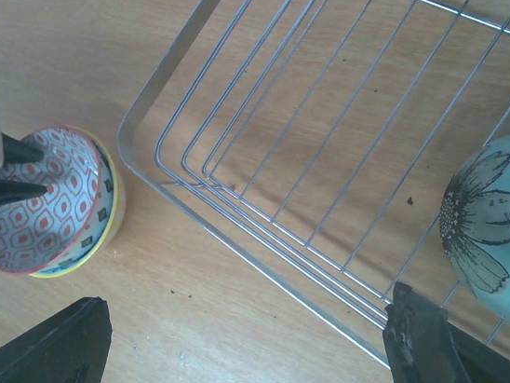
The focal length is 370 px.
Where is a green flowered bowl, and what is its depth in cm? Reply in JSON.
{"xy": [492, 212], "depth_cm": 18.5}
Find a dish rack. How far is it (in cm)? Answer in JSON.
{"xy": [308, 129], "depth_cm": 29.4}
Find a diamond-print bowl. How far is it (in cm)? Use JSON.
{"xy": [29, 235], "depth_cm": 30.2}
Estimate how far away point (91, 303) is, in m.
0.09
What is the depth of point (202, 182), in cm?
30.9
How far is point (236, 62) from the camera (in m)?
0.33
